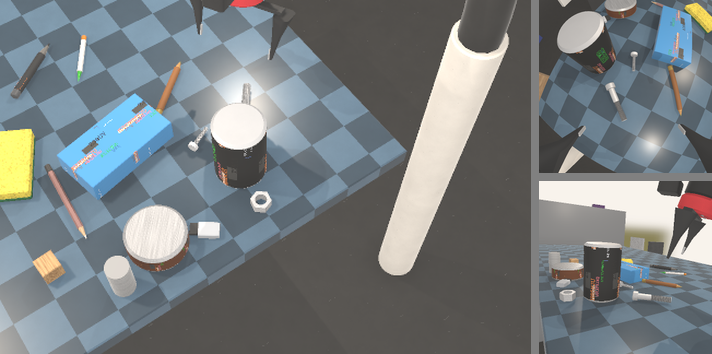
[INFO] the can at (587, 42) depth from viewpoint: 11.1 centimeters
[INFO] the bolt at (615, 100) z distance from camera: 19.3 centimeters
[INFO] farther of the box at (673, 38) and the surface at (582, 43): the box at (673, 38)
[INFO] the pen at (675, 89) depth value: 19.2 centimeters
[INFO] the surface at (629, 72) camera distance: 21.4 centimeters
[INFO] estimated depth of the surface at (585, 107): 21.1 centimeters
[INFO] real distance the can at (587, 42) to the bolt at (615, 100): 11.6 centimeters
